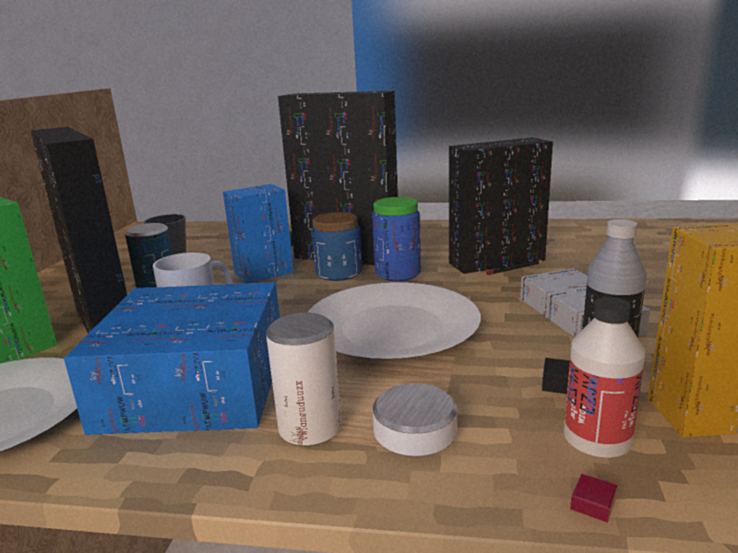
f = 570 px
For the block @ (593,498) versus the box @ (81,221), the deeper object is the box.
Relative to the camera, the spot at (725,314) sits at a depth of 0.516 m.
Of the spot at (584,452) and the spot at (222,318), the one with the larger depth is the spot at (222,318).
The photo places the spot at (521,140) at a depth of 0.993 m.
The camera is separated from the pencil @ (513,267) by 1.006 m.
From the camera, the spot at (172,299) is more distant than the spot at (596,353) by 0.197 m.
